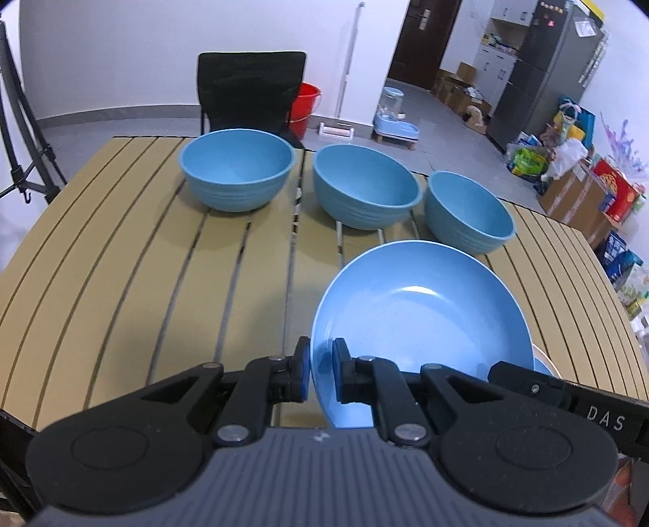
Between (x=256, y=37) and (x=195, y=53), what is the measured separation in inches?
14.48

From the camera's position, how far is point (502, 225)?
0.402 meters

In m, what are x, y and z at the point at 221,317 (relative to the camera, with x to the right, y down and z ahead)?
(-0.100, 0.043, 0.289)

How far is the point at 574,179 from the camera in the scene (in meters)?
1.456

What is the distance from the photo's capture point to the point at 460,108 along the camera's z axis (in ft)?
9.342

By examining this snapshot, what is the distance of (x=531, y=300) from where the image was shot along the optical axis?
391 mm

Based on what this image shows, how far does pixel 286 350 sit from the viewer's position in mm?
280

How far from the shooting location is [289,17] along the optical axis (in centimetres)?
117.0

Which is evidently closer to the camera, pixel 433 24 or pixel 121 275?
pixel 121 275

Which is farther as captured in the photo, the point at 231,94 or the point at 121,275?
the point at 231,94

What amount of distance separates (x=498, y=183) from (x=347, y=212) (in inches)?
79.56

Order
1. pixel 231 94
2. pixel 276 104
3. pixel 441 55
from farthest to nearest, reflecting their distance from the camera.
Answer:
1. pixel 441 55
2. pixel 276 104
3. pixel 231 94

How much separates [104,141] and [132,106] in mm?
332

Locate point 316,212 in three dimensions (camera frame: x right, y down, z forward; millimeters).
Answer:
(-7, -85, 419)

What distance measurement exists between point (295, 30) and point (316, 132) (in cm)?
64.3

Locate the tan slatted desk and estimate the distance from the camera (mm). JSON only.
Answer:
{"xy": [122, 251], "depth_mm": 314}

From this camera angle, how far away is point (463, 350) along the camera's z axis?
187mm

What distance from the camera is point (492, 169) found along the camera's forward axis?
2.008 m
